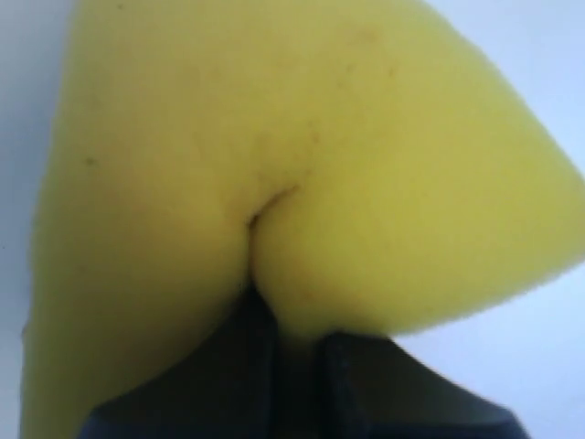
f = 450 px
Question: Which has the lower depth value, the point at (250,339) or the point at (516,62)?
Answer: The point at (250,339)

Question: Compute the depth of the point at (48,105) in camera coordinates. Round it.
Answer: 14 centimeters

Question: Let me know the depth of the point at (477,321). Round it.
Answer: 14 centimeters

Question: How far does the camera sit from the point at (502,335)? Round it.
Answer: 14 centimeters

